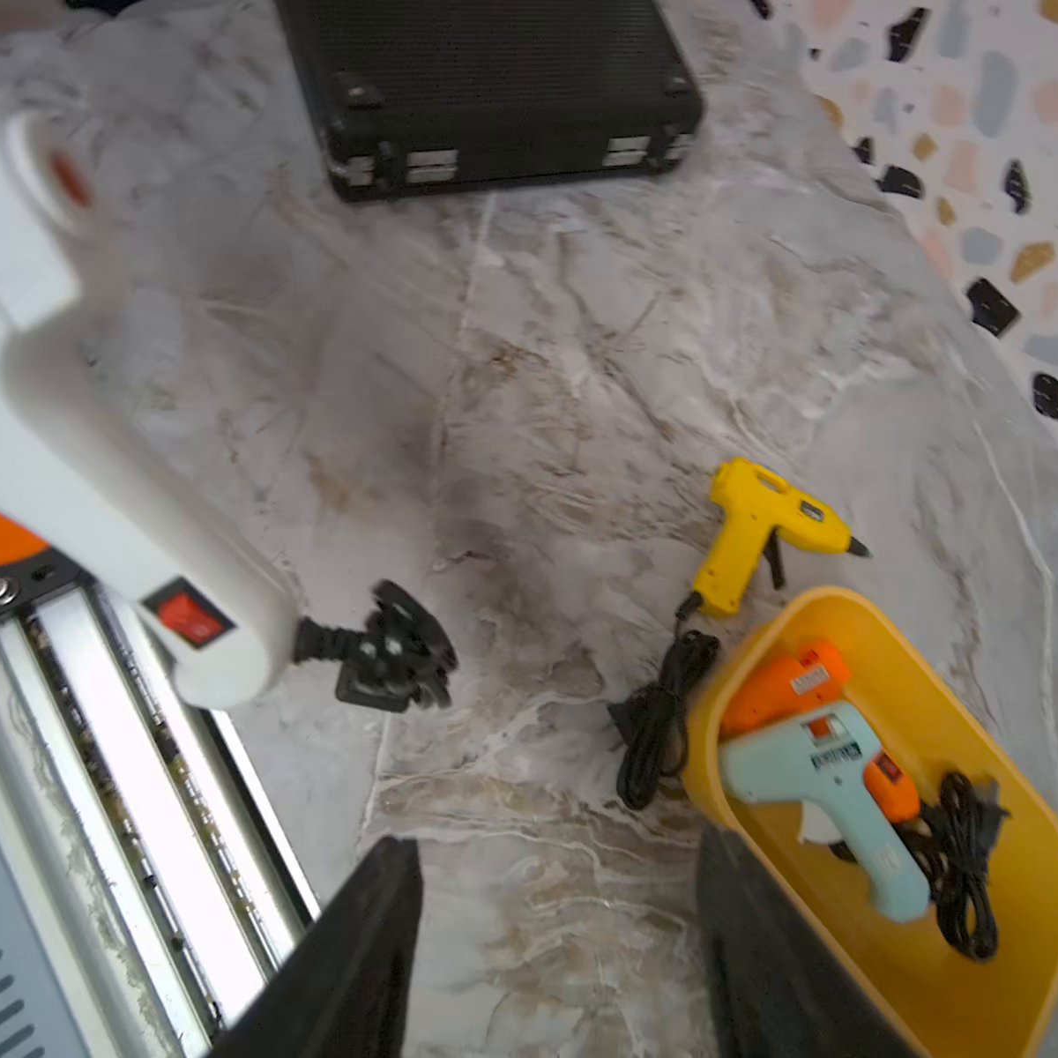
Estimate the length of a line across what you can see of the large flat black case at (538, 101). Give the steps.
Real size ≈ 29.6 cm
Endpoints: (304, 101), (703, 101)
Apparent size = 703 − 304 = 399 px
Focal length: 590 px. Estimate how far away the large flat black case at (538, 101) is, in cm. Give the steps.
Distance = focal length × real size / apparent size = 590 × 29.6 / 399 = 43.8 cm
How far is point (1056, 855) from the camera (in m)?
0.363
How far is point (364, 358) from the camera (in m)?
0.394
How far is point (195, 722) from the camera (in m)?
0.311
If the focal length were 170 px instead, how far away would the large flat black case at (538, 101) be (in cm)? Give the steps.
Distance = focal length × real size / apparent size = 170 × 29.6 / 399 = 12.6 cm
